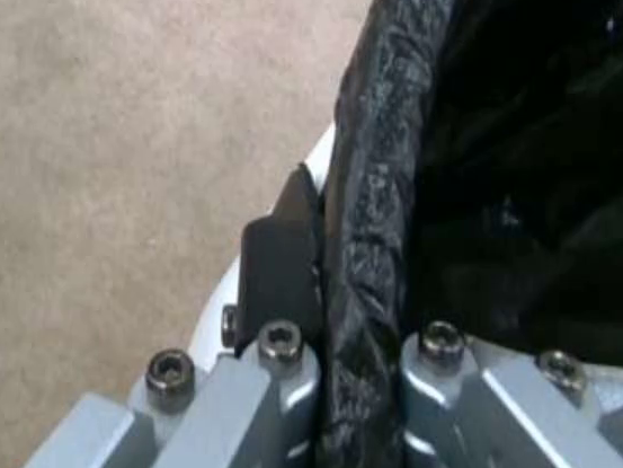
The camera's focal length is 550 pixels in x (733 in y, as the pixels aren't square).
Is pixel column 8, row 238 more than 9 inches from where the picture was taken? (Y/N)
Y.
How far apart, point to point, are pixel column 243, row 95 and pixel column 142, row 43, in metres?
About 0.167 metres.
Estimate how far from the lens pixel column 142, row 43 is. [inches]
About 32.6 inches.
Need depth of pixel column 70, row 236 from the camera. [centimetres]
About 61.4 centimetres.
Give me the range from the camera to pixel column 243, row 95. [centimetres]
About 85.8 centimetres.
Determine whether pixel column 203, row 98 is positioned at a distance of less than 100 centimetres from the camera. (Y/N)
Y.
